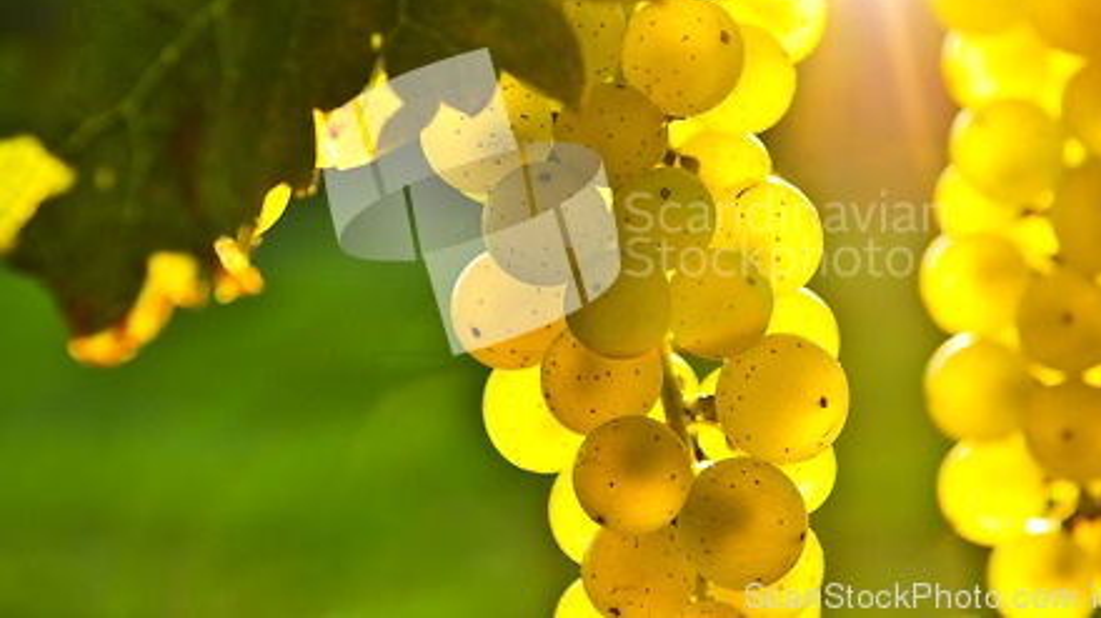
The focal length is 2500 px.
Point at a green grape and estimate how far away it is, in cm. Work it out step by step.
Position in the image: (744, 524)
Opposite edges: (739, 459), (746, 584)
Size in pixels = sqrt((746 - 739)^2 + (584 - 459)^2) = 125 px
Real size ≈ 1.5 cm
Distance from the camera = focal length * real size / size in pixels = 2500 * 1.5 / 125 = 30.0 cm
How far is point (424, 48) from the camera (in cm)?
27.6
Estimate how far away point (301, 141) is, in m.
0.278
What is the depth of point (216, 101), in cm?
27.7
